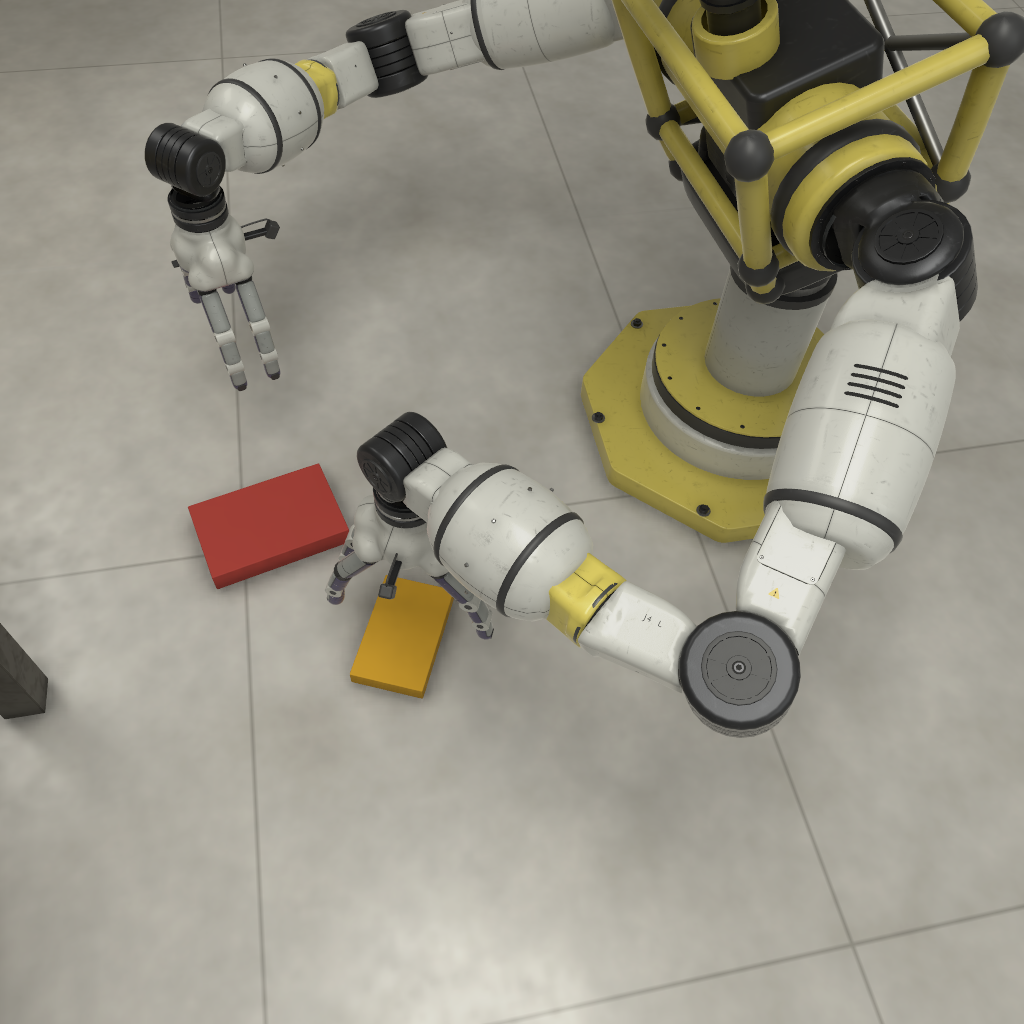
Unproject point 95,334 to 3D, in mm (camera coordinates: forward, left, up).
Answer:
(1902, 853, 364)

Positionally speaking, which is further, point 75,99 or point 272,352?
point 75,99

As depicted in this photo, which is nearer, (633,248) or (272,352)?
(272,352)

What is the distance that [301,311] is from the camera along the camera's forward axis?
1.966 metres

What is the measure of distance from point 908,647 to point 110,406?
1526 mm

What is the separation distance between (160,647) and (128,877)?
35.9 centimetres

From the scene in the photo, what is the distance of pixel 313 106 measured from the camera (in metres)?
1.456

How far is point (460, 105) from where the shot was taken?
2.428m

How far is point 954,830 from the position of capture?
1394 millimetres

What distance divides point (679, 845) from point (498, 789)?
0.278 meters

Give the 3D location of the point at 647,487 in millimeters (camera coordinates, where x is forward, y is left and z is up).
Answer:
(1681, -245, 44)

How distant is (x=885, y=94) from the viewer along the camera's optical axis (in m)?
1.015

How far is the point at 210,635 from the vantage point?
152.5 centimetres

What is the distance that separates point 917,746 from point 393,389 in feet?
3.734

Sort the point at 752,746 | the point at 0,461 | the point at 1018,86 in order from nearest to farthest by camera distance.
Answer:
the point at 752,746 → the point at 0,461 → the point at 1018,86

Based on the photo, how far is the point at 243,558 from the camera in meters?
1.565

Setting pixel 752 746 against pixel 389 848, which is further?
pixel 752 746

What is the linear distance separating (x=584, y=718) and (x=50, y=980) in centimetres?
81.9

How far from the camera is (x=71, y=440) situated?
174.3 cm

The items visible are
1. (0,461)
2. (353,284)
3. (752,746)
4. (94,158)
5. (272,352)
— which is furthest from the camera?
(94,158)

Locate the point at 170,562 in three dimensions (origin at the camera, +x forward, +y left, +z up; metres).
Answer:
(1.601, 0.589, -0.087)

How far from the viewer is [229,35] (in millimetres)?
2574

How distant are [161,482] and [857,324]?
1.240 metres
